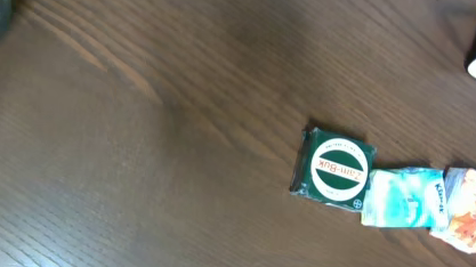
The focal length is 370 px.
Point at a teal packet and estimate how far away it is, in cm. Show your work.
Location: (404, 203)
Edge pixels: (365, 197), (445, 197)
Span in pixels = 445 - 365 = 80 px
Physical span: about 7.6 cm
Depth = focal length * physical span / span in pixels = 370 * 7.6 / 80 = 35.1 cm
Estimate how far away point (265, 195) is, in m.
0.35
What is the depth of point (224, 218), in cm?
33.8
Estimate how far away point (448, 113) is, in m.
0.38
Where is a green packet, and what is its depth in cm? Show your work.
Location: (336, 158)
Edge pixels: (298, 160), (366, 177)
Span in pixels = sqrt((366 - 298)^2 + (177 - 160)^2) = 70 px
Physical span: about 6.4 cm
Depth = focal length * physical span / span in pixels = 370 * 6.4 / 70 = 33.8 cm
